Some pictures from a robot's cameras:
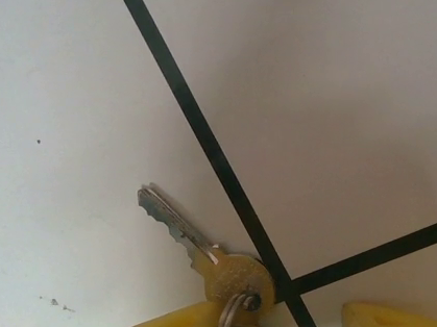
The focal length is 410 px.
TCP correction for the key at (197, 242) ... left by 1.9 cm; up by 1.6 cm
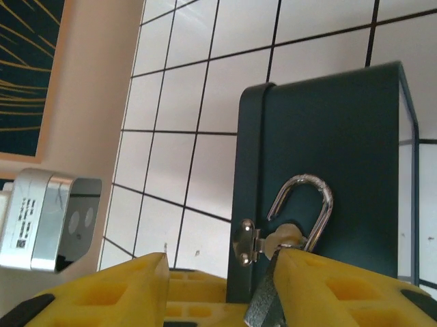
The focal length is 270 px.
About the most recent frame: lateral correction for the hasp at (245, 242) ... right
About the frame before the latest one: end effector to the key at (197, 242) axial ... 0.8 cm
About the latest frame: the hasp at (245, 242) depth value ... 13.3 cm
